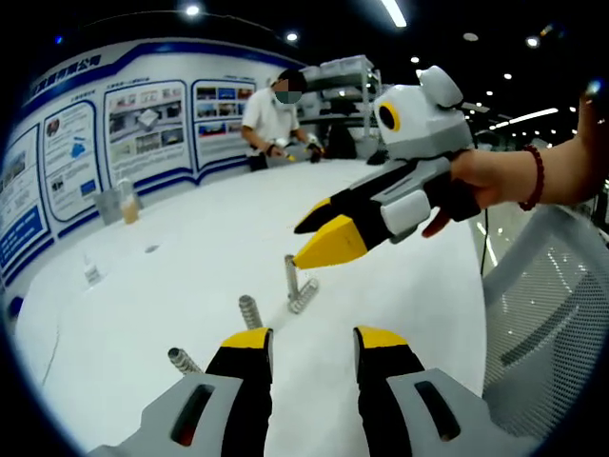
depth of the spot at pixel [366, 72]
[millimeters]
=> 1681 millimeters
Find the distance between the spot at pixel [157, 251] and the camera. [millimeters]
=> 355 millimeters
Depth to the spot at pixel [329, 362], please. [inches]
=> 6.1 inches
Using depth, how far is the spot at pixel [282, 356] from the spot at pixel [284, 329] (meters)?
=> 0.034 meters
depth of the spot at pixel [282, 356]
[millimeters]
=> 163 millimeters
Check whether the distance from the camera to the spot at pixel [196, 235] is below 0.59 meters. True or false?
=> true
